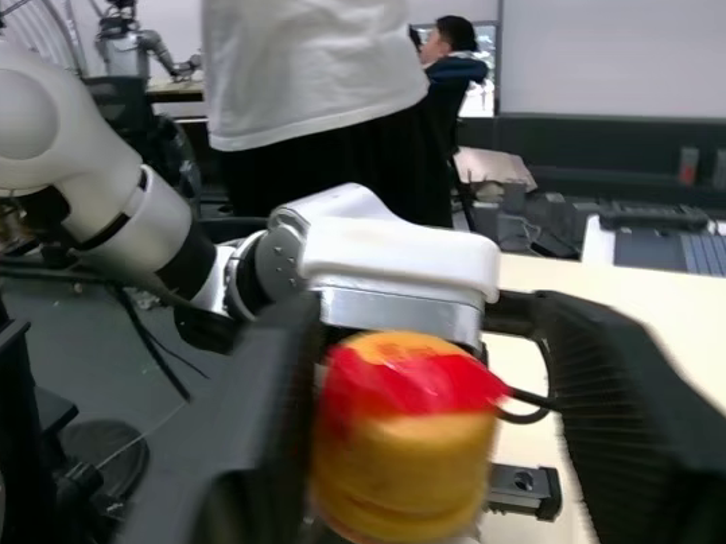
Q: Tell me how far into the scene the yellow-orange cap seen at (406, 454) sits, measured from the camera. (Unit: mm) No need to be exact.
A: 74 millimetres
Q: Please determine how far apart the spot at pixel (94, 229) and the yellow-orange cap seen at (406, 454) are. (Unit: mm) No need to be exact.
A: 259 millimetres
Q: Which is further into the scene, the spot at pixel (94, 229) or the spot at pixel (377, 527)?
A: the spot at pixel (94, 229)
